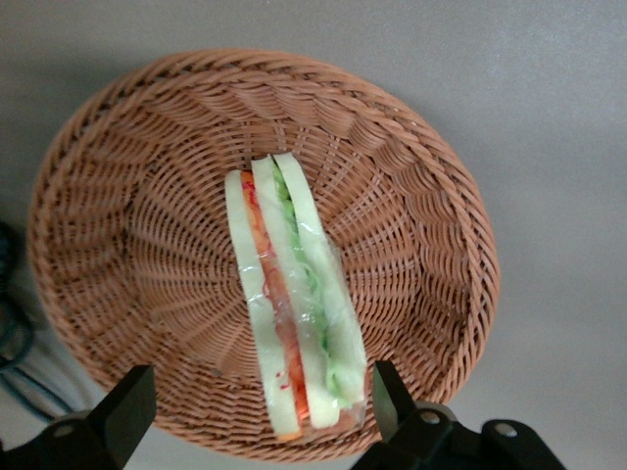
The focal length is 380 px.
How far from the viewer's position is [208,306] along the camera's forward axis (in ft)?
0.96

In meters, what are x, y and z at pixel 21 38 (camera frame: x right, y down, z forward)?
(-0.185, -0.126, 0.238)

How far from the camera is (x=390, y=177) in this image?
0.25 metres

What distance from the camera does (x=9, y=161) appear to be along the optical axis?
0.27m

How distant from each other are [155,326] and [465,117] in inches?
10.86

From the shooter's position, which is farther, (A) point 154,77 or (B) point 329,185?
(B) point 329,185

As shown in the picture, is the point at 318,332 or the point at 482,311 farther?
the point at 482,311

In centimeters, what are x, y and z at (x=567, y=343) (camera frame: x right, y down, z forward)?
(19.9, 8.2, 29.8)

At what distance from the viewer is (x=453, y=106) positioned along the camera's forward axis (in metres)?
0.23

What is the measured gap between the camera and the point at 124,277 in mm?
288

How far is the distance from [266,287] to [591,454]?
0.36 metres

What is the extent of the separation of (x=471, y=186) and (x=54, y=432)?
195 mm

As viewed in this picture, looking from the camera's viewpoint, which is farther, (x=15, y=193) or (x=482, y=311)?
(x=15, y=193)

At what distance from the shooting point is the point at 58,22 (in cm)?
23.2

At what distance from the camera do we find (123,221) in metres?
0.27

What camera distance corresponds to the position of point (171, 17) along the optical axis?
0.741ft

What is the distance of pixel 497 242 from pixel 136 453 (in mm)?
415
